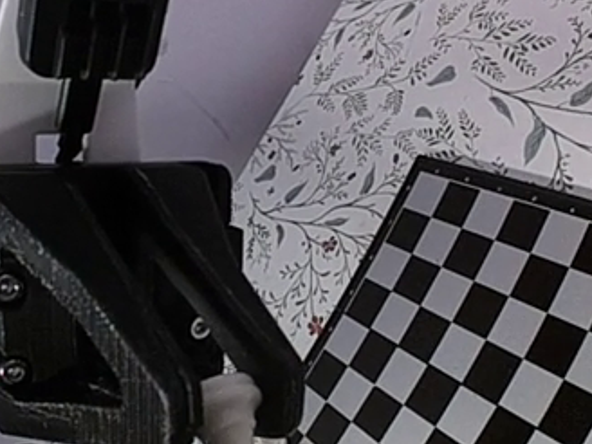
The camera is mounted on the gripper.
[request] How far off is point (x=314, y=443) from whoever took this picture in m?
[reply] 0.442 m.
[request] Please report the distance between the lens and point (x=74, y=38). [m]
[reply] 0.138 m.
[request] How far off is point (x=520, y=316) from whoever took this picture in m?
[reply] 0.375 m.
